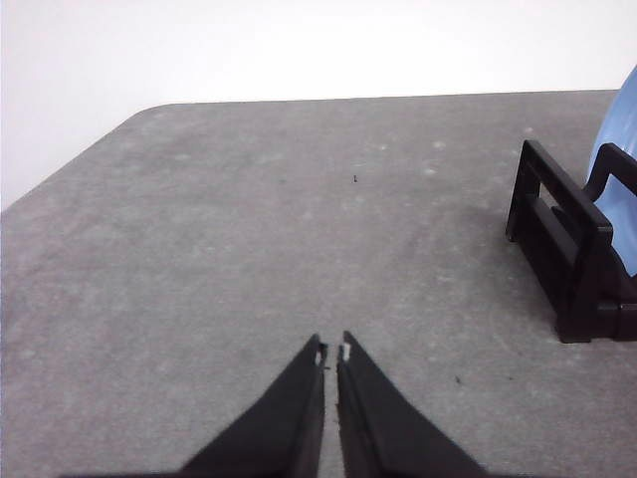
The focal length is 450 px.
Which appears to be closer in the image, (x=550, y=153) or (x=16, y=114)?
(x=550, y=153)

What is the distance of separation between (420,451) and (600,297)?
239 millimetres

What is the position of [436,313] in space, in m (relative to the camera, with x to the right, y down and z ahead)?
(0.069, 0.049, 0.296)

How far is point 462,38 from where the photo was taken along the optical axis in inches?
25.48

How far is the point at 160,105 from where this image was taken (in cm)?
73.8

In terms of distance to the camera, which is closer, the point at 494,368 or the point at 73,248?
the point at 494,368

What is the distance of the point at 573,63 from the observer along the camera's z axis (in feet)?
2.138

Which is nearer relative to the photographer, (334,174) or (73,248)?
(73,248)

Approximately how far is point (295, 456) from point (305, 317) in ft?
0.752

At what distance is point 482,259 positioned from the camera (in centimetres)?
34.0

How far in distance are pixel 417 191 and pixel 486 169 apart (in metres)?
0.085

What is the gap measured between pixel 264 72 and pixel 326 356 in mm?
660

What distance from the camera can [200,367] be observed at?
27.0cm

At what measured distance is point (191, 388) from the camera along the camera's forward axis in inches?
10.12

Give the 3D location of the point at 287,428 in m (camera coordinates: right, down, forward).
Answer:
(-0.008, 0.033, 0.078)

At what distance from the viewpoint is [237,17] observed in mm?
660

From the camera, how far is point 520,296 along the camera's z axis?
304mm
